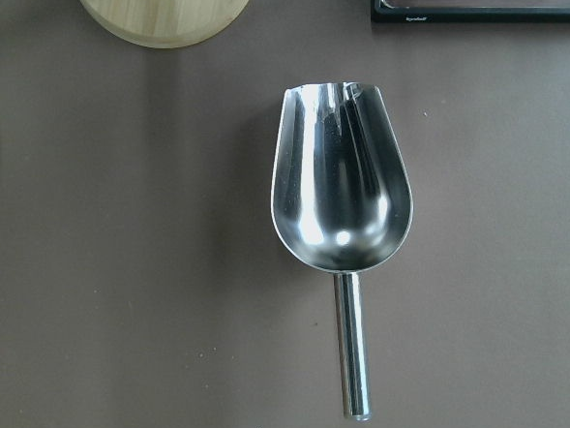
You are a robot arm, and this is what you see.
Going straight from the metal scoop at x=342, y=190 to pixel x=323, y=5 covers 149 mm.
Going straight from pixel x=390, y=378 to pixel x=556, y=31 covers 301 mm.
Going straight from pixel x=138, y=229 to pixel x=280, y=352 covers 144 mm.
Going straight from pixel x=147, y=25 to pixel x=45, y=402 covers 296 mm.
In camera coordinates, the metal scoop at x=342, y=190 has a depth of 322 mm.
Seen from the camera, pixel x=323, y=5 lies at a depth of 347 mm.
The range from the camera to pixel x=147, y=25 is 339 mm.
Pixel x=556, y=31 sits 345 mm from the camera.
